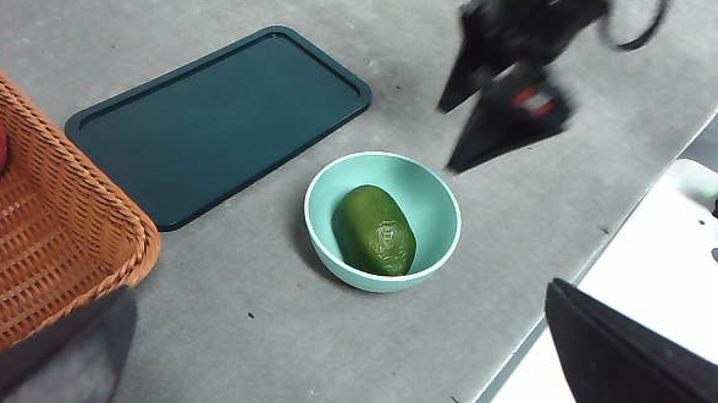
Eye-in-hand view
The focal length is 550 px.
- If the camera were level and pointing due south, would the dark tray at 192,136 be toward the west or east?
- East
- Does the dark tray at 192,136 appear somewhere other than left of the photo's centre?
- No
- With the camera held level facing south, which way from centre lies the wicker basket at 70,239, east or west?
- East
